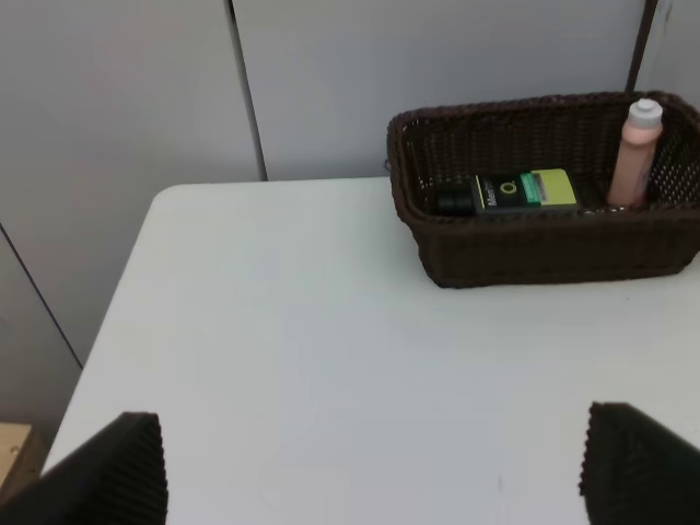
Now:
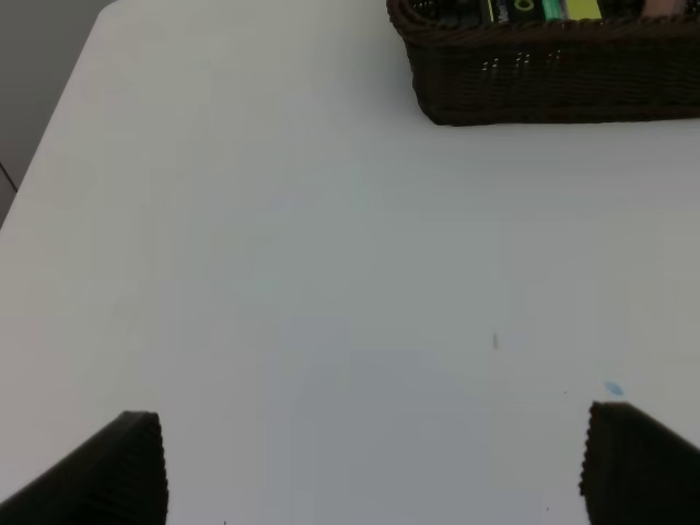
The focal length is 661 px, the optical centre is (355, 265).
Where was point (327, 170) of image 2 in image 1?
[349, 332]
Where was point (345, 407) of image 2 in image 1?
out of view
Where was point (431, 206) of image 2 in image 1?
[440, 362]
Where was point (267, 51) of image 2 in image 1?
[295, 227]
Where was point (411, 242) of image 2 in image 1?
[424, 396]
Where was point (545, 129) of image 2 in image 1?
[534, 290]
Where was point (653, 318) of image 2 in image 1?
hidden
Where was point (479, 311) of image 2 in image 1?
[486, 459]
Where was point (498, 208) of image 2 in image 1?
[498, 363]
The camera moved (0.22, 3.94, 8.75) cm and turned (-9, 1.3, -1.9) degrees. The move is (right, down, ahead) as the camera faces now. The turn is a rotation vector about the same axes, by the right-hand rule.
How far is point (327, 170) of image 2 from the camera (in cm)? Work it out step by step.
Match in image 1: (349, 332)
Lens distortion: small
Corrected for the turn = (349, 332) rotated by (9, -1.3, 1.9) degrees = (334, 227)
Shift in y = 227 - 170 = 57 px
Pixels from centre = 227 - 265 = -38 px
Depth = (focal length * move down - pixels from centre * move ahead) / shift = (661 * 3.94 - (-38) * 8.75) / 57 = (2604.34 - (-332.5)) / 57 = 2936.84 / 57 = 51.5 cm
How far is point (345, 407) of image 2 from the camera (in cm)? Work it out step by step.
Match in image 1: out of view, so can't triangulate
Depth by eye: about 39.6 cm
